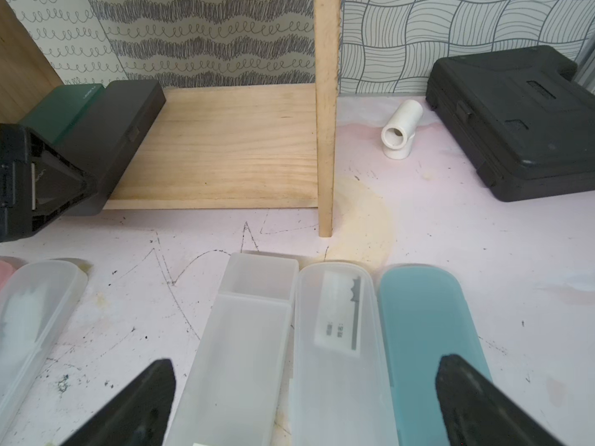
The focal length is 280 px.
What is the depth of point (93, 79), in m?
0.56
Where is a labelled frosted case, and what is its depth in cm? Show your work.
Position in the image: (341, 406)
Edge pixels: (294, 367), (386, 364)
Size in pixels = sqrt((386 - 294)**2 + (367 - 364)**2) = 92 px
Actual size ~ 7.4 cm
Depth = focal length * actual size / size in pixels = 280 * 7.4 / 92 = 22.5 cm
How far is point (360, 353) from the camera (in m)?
0.23
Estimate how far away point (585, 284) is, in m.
0.27
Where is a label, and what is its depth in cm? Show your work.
Position in the image: (341, 288)
Edge pixels: (318, 312), (360, 314)
Size in pixels = sqrt((360 - 318)**2 + (314 - 312)**2) = 42 px
Actual size ~ 3.7 cm
Depth = focal length * actual size / size in pixels = 280 * 3.7 / 42 = 24.7 cm
